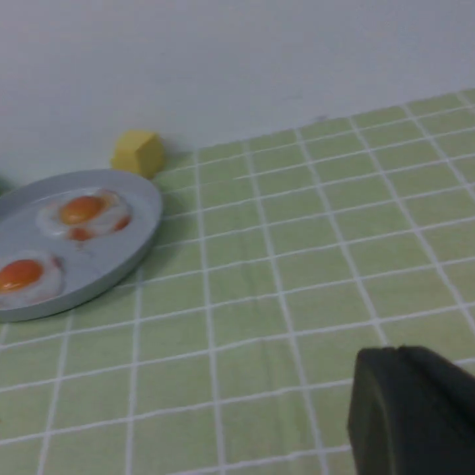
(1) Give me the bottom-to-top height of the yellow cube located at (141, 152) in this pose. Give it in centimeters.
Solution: 3.4 centimeters
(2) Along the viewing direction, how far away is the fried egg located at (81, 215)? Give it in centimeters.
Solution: 50.7 centimeters
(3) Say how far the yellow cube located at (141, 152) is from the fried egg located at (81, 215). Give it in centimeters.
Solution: 8.2 centimeters
